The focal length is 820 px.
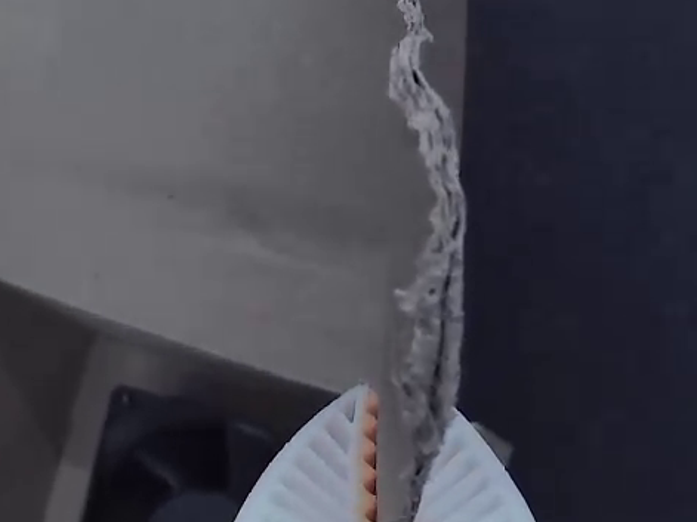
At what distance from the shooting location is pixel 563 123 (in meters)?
0.304

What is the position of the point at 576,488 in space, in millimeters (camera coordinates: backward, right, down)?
(-255, 76, 76)

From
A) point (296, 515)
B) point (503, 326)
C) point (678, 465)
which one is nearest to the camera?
point (296, 515)

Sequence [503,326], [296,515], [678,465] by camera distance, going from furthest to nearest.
1. [503,326]
2. [678,465]
3. [296,515]

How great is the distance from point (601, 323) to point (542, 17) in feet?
0.443

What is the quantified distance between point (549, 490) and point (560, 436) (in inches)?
0.74

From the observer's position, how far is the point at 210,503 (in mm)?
267

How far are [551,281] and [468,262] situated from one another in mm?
31

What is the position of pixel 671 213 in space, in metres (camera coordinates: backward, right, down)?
(-0.279, 0.118, -0.018)

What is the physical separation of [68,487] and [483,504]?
0.778 feet

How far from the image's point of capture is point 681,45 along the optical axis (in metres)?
0.302

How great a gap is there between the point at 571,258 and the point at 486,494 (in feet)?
0.589

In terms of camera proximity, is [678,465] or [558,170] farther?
[558,170]

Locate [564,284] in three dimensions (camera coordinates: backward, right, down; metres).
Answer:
(-0.281, 0.076, 0.008)

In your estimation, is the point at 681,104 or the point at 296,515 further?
the point at 681,104

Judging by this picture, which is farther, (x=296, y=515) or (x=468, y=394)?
(x=468, y=394)

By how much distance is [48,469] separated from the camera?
0.304 metres

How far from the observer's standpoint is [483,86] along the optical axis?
318 millimetres

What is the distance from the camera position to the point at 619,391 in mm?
263

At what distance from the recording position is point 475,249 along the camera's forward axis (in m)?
0.295

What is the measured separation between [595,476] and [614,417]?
0.070 feet

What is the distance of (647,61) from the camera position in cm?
30.3

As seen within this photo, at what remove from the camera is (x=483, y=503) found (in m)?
0.117
